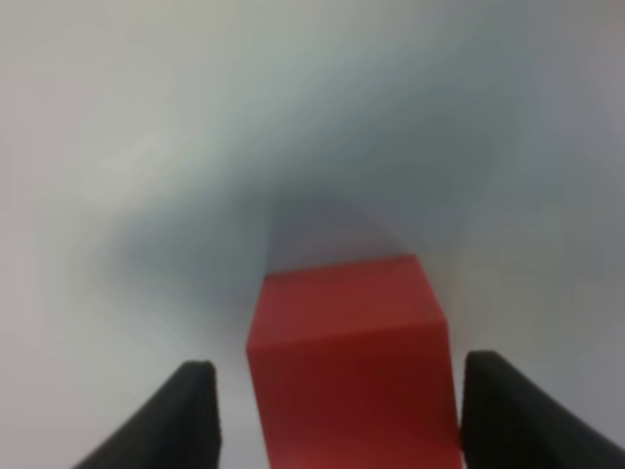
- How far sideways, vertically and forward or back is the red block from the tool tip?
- 0.5 centimeters to the right, then 0.3 centimeters up, then 0.2 centimeters forward
